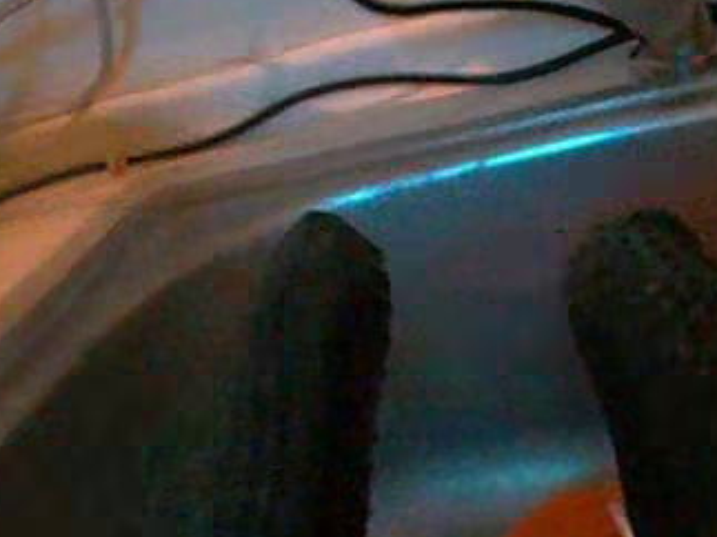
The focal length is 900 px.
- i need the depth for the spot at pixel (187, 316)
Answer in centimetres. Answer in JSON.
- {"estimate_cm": 36.6}
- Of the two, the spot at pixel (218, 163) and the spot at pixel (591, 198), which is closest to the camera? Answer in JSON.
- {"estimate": "spot at pixel (591, 198)"}
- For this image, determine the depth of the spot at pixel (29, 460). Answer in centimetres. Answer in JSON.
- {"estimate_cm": 30.3}
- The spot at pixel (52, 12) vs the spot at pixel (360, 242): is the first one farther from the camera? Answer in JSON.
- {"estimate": true}
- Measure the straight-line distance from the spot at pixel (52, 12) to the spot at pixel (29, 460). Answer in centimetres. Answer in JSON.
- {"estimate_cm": 26.3}
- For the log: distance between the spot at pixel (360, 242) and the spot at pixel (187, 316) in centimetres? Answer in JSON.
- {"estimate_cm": 28.3}
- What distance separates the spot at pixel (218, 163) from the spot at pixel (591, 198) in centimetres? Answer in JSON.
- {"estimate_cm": 19.5}
